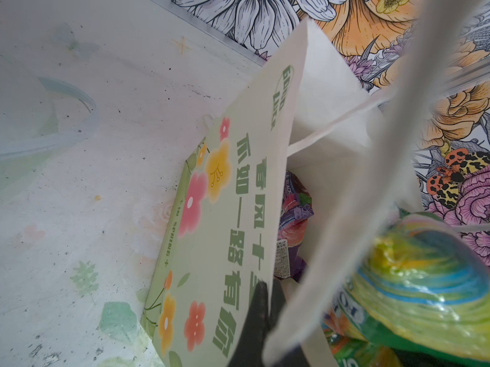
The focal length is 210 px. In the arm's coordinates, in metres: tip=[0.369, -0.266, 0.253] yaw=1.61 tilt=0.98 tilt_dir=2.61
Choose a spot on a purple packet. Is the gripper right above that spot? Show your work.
Purple packet: at (295, 222)
Where the gripper would land: (229, 286)
Offset right in the image ≈ 0.102 m
Offset up in the image ≈ 0.043 m
Image right, in the arm's axes = (cos(yaw), sin(yaw)) = (cos(1.61), sin(1.61)) = (-0.039, 0.999)
Image up, in the arm's axes = (-sin(yaw), cos(yaw)) = (-0.999, -0.039)
Move = offset right × image right + offset up × image up = 0.102 × (-0.039, 0.999) + 0.043 × (-0.999, -0.039) = (-0.047, 0.100) m
New position = tip + move = (0.369, -0.266) + (-0.047, 0.100) = (0.322, -0.166) m
Length of the move = √((-0.047)² + 0.100²) = 0.110 m
Lined up (within 0.02 m)? 0.110 ≥ 0.02, so no
